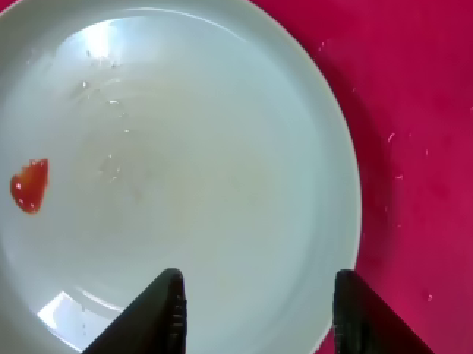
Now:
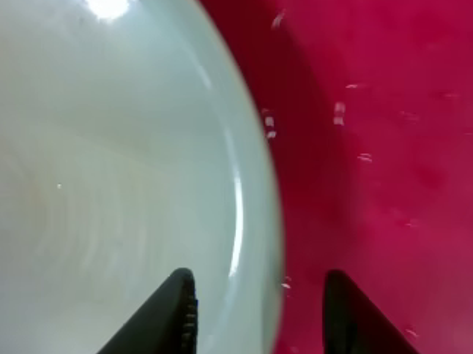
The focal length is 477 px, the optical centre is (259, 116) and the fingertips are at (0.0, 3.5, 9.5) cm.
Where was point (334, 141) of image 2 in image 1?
[382, 167]
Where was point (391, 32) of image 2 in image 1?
[420, 103]
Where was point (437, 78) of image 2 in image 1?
[445, 130]
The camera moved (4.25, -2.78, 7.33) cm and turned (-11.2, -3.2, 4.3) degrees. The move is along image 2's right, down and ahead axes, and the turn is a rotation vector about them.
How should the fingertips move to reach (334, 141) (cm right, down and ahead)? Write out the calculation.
Match in image 1: (382, 167)
Lens distortion: small
Without the rotation = (382, 167) rotated by (11.2, 3.2, -4.3) degrees = (411, 63)
Disparity in y = 63 - 141 = -78 px
Pixels from centre = 63 - 116 = -53 px
Depth = (focal length * move down - pixels from centre * move ahead) / disparity = (477 * (-2.78) - (-53) * 7.33) / (-78) = (-1326.06 - (-388.49)) / (-78) = -937.57 / (-78) = 12.0 cm
Right of the camera = (x - centre x) * depth / focal length = (334 - 259) * 12.0 / 477 = 1.9 cm
Down from the camera = (y - centre y) * depth / focal length = (141 - 116) * 12.0 / 477 = 0.6 cm
Offset = (right, down, depth) - fingertips = (1.9, 0.6, 12.0) - (0.0, 3.5, 9.5) = (1.9, -2.9, 2.5) cm
Between the fingers? no
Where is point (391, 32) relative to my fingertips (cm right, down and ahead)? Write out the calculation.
Match in image 1: (420, 103)
Lens distortion: small
Without the rotation = (420, 103) rotated by (11.2, 3.2, -4.3) degrees = (450, -7)
Disparity in x = 450 - 391 = 59 px
Pixels from centre = 450 - 259 = 191 px
Depth = (focal length * move right - pixels from centre * move ahead) / disparity = (477 * 4.25 - 191 * 7.33) / 59 = (2027.25 - 1400.03) / 59 = 627.22 / 59 = 10.6 cm
Right of the camera = (x - centre x) * depth / focal length = (391 - 259) * 10.6 / 477 = 2.9 cm
Down from the camera = (y - centre y) * depth / focal length = (32 - 116) * 10.6 / 477 = -1.9 cm
Offset = (right, down, depth) - fingertips = (2.9, -1.9, 10.6) - (0.0, 3.5, 9.5) = (2.9, -5.4, 1.1) cm
Between the fingers? no
